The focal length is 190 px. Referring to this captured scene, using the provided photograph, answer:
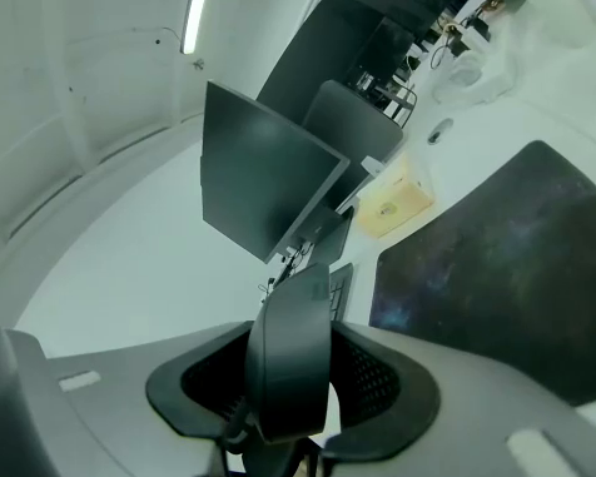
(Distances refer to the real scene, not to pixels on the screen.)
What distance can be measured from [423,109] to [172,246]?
6.535ft

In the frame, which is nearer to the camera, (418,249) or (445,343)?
(445,343)

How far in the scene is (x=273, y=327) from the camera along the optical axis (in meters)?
0.083

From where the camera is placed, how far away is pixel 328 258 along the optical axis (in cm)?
47.3

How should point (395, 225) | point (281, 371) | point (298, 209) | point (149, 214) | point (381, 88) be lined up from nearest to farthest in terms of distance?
point (281, 371) → point (395, 225) → point (298, 209) → point (381, 88) → point (149, 214)

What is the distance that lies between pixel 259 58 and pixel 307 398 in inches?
144.59

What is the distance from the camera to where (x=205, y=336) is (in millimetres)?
79

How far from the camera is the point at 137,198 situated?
1677mm

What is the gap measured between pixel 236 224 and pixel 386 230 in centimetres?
47.9

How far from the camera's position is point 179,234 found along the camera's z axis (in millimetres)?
1667

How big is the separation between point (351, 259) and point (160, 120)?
3673 mm

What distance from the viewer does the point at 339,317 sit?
10.84 inches

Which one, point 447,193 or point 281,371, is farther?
point 447,193

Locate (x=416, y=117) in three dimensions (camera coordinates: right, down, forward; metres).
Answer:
(0.320, -0.322, 0.404)

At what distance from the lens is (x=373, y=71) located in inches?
18.50

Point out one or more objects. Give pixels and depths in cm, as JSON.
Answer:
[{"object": "black mouse", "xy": [289, 347], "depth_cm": 7.8}]

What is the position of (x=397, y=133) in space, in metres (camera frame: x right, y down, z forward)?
(0.244, -0.254, 0.393)

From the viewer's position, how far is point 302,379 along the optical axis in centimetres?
7.1
